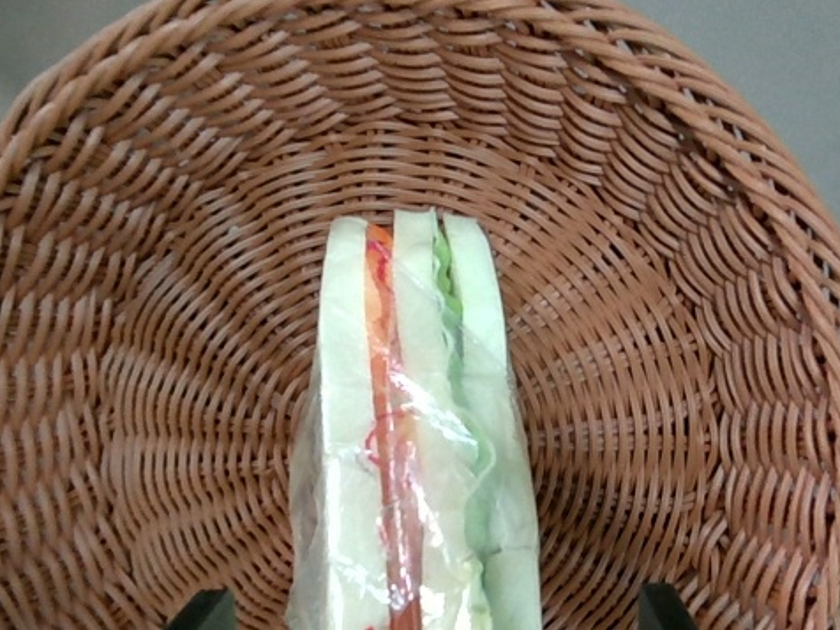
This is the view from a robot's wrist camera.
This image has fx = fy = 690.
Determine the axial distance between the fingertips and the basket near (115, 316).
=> 3.7 in
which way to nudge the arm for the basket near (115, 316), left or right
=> left
